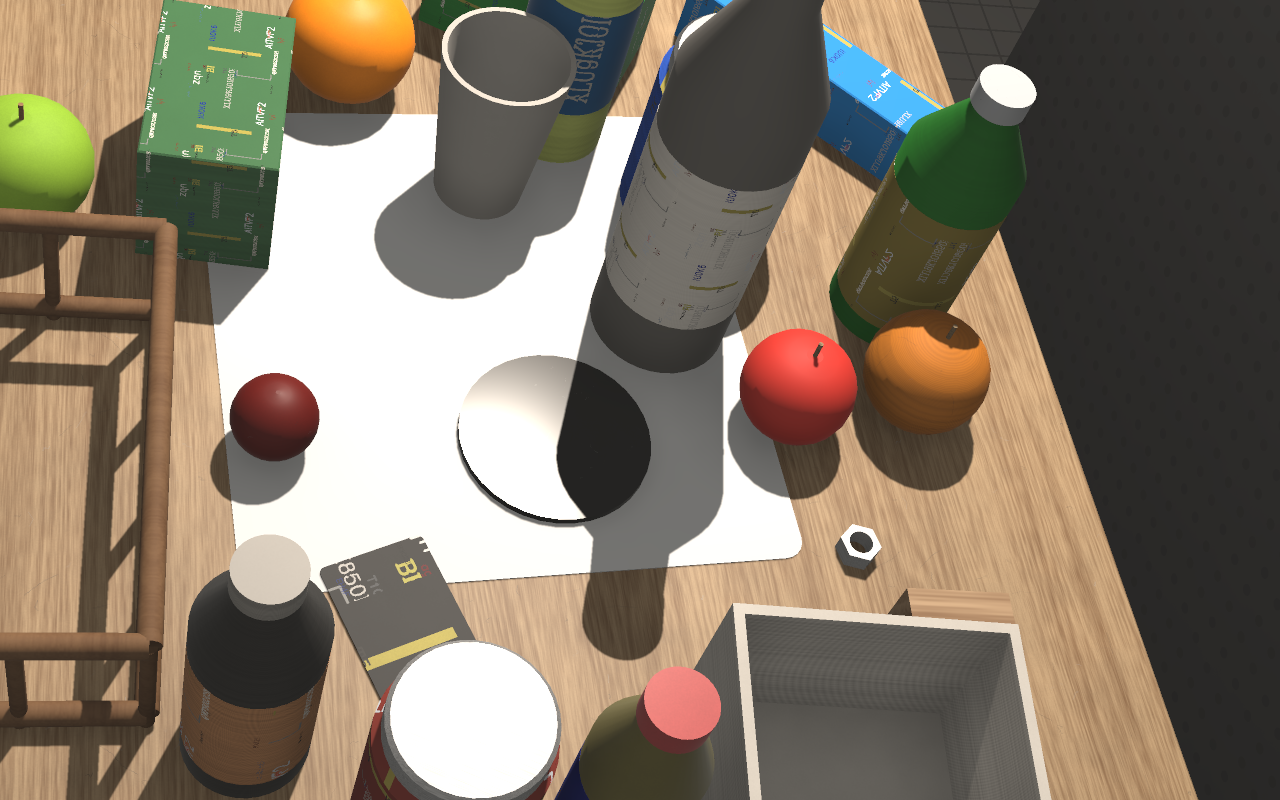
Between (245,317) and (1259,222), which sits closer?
(245,317)

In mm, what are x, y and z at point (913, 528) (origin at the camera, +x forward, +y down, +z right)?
(939, 68, 145)

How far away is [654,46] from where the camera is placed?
3.621 feet

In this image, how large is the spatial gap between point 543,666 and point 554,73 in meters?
0.321

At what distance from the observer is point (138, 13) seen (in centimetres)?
101.6

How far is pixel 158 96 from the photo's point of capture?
0.879 metres

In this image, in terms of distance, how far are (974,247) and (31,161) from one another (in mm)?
482

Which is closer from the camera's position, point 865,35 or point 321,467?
point 321,467

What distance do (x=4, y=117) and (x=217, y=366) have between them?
0.521 ft

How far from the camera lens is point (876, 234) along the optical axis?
0.958m

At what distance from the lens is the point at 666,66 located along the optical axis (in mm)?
947

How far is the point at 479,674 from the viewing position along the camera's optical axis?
693 millimetres

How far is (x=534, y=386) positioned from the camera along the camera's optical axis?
0.927m

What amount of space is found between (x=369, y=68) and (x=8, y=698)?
0.400m

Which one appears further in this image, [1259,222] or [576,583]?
[1259,222]

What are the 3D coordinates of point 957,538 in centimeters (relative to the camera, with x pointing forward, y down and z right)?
(94.3, 7.4, 16.9)

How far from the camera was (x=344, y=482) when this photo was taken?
87.1 centimetres
